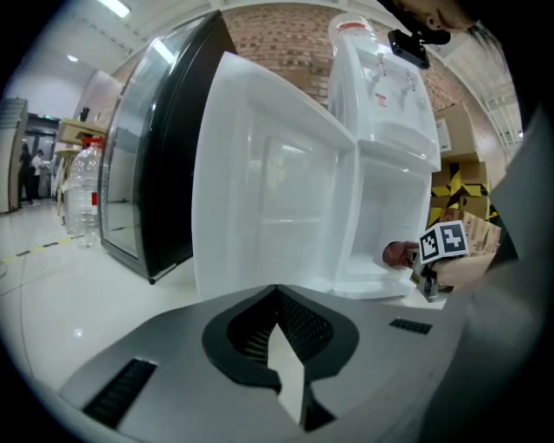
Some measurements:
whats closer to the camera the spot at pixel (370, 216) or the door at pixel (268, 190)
From the camera's viewpoint, the closer of the spot at pixel (370, 216) and the door at pixel (268, 190) is the door at pixel (268, 190).

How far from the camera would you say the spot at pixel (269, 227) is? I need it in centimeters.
From the viewpoint of this photo, the spot at pixel (269, 227) is 19.1 cm away.

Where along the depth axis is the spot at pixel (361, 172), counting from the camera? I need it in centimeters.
The spot at pixel (361, 172) appears at a camera distance of 26.8 cm.

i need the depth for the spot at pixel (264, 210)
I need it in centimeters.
The spot at pixel (264, 210) is at a depth of 18.1 cm.

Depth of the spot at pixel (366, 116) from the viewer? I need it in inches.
The depth of the spot at pixel (366, 116) is 8.7 in.

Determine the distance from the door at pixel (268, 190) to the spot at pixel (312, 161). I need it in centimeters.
The spot at pixel (312, 161) lies at a distance from the door at pixel (268, 190) of about 10.6 cm.

